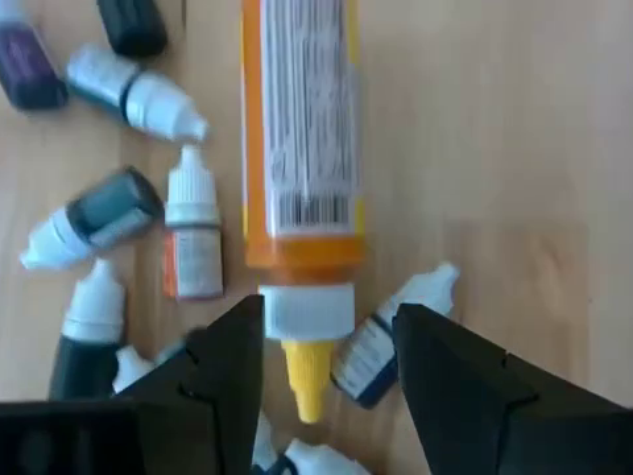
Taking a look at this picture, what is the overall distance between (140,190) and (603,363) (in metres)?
0.160

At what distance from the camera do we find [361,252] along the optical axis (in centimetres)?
12.0

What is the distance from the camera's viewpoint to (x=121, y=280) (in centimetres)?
14.9

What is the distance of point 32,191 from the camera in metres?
0.158

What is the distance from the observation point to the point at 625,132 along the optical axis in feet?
0.480

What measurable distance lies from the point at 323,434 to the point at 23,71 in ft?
0.528

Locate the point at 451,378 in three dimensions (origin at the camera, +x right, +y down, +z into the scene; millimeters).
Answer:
(24, 25, 76)

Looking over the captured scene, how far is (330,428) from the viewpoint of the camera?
0.142 meters

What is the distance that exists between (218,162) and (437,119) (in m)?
0.079

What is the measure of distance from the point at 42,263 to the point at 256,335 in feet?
0.342

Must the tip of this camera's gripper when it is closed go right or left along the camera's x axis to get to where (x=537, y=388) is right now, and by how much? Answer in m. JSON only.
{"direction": "right", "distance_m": 0.029}

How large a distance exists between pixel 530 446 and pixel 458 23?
14.3cm

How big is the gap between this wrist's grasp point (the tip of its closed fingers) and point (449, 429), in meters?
0.041

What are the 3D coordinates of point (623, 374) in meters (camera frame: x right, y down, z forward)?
(0.098, 0.044, 0.139)

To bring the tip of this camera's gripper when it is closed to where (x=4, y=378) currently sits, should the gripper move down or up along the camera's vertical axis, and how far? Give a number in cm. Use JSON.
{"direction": "down", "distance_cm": 3.2}

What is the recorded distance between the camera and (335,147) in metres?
0.118

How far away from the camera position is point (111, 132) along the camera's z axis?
15.8 cm

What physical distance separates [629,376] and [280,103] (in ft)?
0.452

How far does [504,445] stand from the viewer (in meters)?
0.062

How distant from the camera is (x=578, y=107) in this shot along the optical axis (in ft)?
0.486

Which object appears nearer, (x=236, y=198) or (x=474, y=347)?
(x=474, y=347)

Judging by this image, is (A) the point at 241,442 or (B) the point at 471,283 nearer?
(A) the point at 241,442

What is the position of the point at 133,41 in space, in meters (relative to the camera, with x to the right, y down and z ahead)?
(-0.064, -0.069, 0.147)

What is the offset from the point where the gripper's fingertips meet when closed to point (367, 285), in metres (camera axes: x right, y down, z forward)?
(0.013, -0.004, 0.037)
